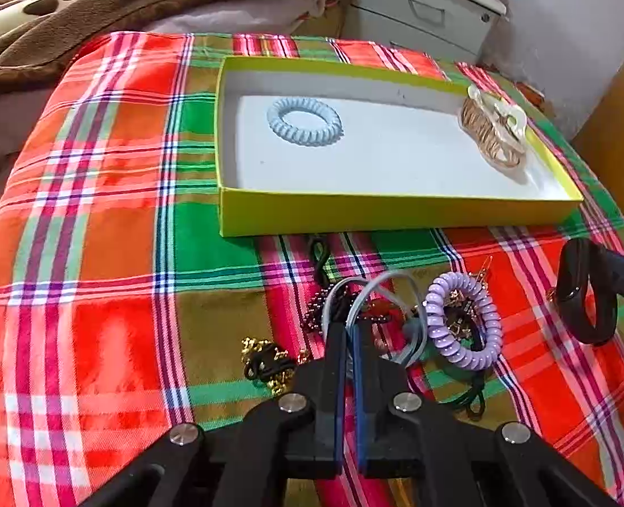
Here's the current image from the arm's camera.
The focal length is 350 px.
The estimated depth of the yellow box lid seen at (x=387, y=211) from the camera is 0.185 metres.
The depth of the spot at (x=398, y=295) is 0.178 metres.
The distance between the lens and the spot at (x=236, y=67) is 0.239 metres.
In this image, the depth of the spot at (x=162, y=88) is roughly 0.241 metres.
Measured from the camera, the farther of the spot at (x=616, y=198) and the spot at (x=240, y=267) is the spot at (x=616, y=198).
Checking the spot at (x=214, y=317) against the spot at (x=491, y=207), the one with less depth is the spot at (x=214, y=317).
